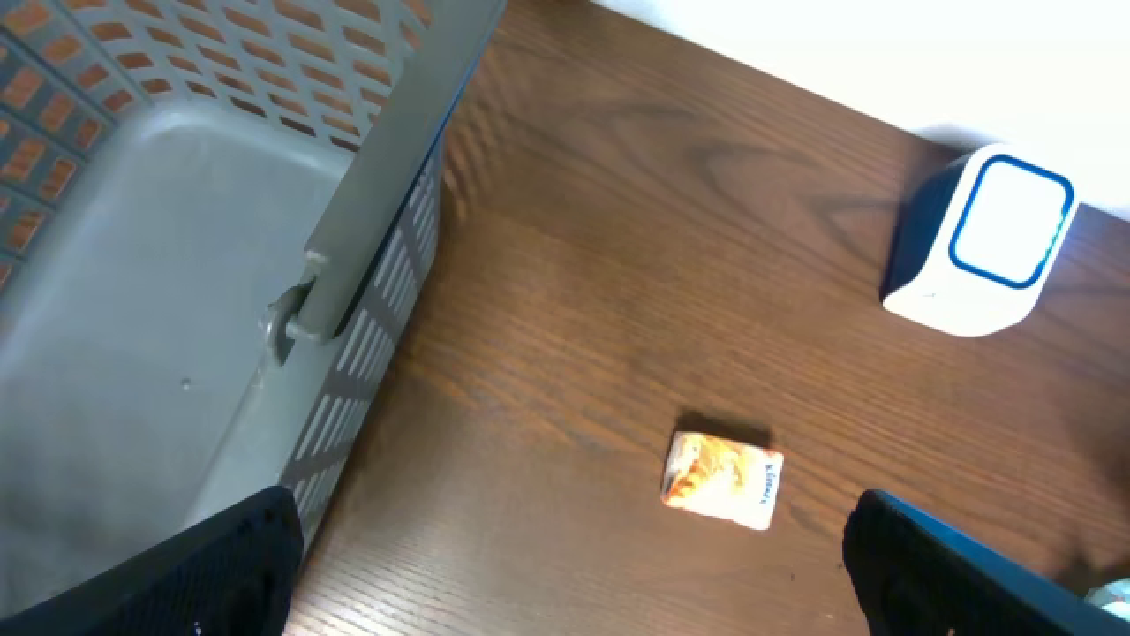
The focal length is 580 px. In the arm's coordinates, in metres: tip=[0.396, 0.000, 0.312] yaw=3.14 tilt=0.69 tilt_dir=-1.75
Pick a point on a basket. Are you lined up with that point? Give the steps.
Basket: pixel (221, 124)
Going straight down, the gripper lands at: (501, 466)
Offset right in the image ≈ -0.209 m
Offset up in the image ≈ 0.237 m
Image right, in the arm's axes = (cos(yaw), sin(yaw)) = (cos(3.14), sin(3.14)) = (-1.000, 0.002)
Image up, in the arm's axes = (-sin(yaw), cos(yaw)) = (-0.002, -1.000)
Move = offset right × image right + offset up × image up = -0.209 × (-1.000, 0.002) + 0.237 × (-0.002, -1.000) = (0.209, -0.237) m
Target = tip + move = (0.396, 0.000) + (0.209, -0.237) = (0.605, -0.237) m
Length of the move = √(0.209² + (-0.237)²) = 0.316 m
Lined up (within 0.02 m)? 0.316 ≥ 0.02, so no
